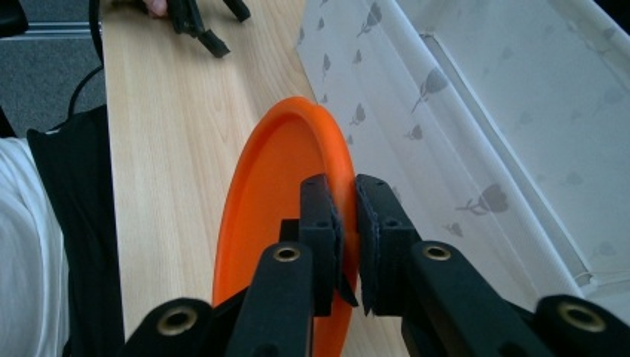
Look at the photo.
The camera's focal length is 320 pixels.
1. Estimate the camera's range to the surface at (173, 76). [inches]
Roughly 16.6 inches.
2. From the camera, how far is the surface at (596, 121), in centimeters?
Its depth is about 37.9 centimeters.
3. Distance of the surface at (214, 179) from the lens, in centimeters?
Roughly 36.7 centimeters.
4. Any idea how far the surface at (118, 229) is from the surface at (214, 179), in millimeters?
It comes to 108 millimeters.
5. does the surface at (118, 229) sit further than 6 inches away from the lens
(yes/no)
yes
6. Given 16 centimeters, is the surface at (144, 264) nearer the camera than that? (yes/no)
no
